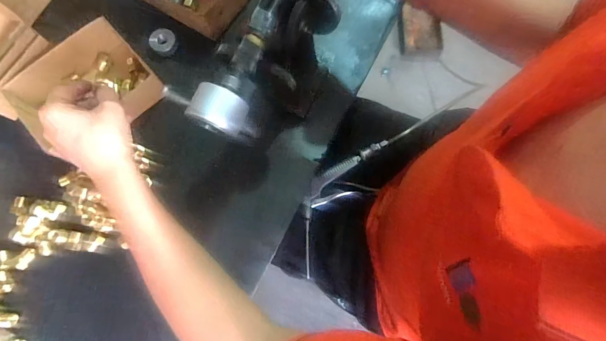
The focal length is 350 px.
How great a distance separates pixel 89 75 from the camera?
0.50 metres

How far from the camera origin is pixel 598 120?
7.76 inches

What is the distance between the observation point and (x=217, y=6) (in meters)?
0.47

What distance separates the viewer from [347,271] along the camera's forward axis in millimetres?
573

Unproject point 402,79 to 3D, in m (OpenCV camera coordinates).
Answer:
(0.331, -0.304, 1.181)

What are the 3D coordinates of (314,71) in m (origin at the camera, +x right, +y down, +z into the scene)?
(0.016, -0.139, 0.497)

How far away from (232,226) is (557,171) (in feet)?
1.16

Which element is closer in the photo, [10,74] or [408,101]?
[10,74]

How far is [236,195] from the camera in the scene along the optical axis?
1.518ft

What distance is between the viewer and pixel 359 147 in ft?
1.96

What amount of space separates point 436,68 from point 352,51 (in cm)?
77.2

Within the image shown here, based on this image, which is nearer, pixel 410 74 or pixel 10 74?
pixel 10 74

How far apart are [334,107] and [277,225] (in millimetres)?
179

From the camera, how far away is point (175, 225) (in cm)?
31.5

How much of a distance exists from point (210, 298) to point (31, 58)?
1.352 ft

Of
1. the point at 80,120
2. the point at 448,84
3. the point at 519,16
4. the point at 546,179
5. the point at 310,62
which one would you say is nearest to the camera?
the point at 546,179

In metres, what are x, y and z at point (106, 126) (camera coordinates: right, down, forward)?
(-0.183, -0.041, 0.328)

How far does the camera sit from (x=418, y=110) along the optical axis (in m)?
1.17

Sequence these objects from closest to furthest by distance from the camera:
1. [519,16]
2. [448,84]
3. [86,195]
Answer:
[519,16]
[86,195]
[448,84]

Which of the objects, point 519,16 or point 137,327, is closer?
point 519,16

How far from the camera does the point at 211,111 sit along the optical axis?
0.947 feet

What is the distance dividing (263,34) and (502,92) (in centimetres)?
21.8

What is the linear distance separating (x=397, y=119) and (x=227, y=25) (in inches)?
12.54
